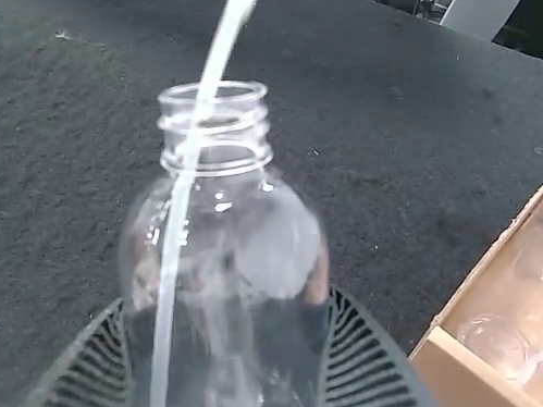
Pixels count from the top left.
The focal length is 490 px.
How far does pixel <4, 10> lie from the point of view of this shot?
39.2 cm.
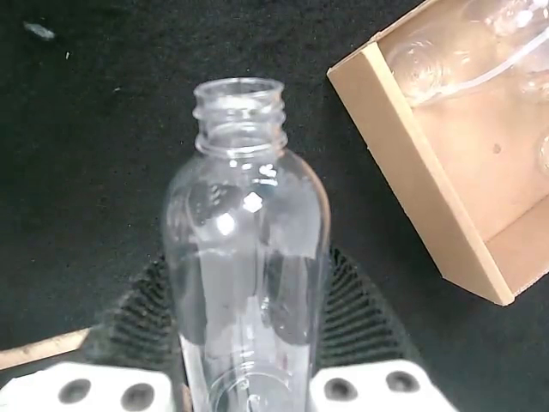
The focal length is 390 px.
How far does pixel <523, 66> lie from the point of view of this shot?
24.9 cm.
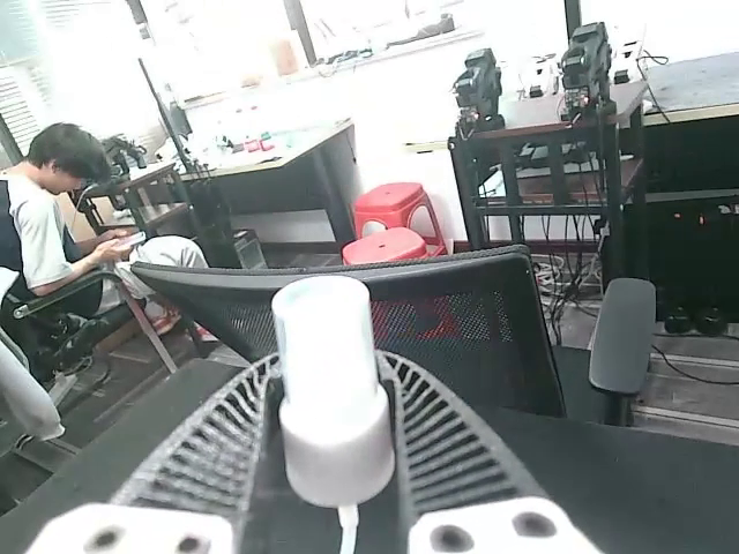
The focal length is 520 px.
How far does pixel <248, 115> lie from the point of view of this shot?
261.5 cm.
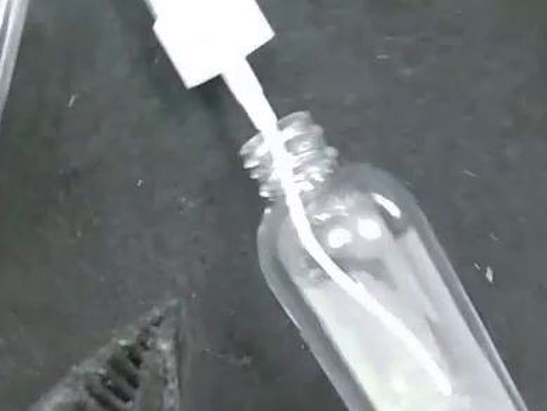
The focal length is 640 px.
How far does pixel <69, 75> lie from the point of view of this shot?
15.6 cm.
